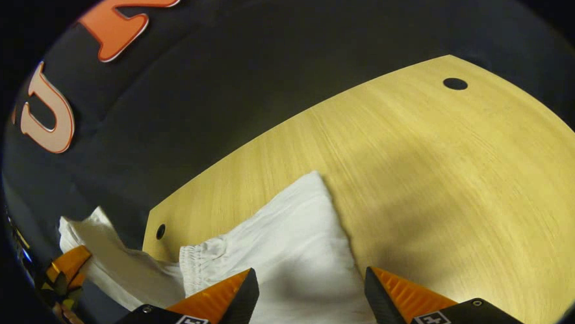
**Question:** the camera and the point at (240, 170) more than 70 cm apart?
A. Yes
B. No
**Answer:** B

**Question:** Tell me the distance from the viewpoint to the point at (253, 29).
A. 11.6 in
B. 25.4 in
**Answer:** A

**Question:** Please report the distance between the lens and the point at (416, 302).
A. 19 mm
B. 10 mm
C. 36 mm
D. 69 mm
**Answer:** D

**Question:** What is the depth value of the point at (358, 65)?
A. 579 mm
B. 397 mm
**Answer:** B

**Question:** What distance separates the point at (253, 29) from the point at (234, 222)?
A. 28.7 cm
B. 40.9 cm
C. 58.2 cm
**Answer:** B

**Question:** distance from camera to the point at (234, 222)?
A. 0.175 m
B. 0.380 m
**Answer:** B

